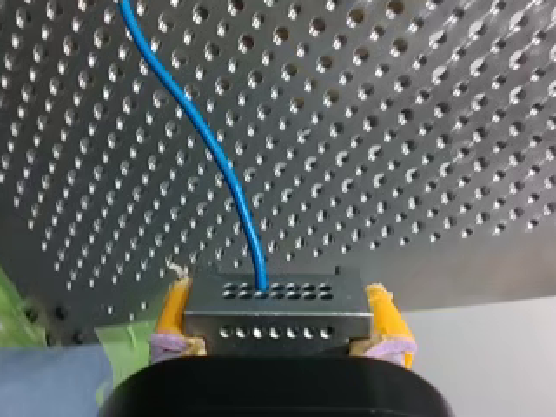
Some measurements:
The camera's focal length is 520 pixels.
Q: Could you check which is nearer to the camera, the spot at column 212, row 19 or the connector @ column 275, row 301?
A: The connector @ column 275, row 301.
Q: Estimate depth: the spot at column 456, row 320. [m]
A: Around 0.400 meters.
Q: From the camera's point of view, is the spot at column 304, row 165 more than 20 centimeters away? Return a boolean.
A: True
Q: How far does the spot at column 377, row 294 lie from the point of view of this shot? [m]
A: Around 0.130 meters.
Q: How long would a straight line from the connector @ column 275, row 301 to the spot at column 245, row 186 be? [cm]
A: Around 23.5 centimeters.
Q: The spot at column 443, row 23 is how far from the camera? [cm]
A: Around 27.7 centimeters.
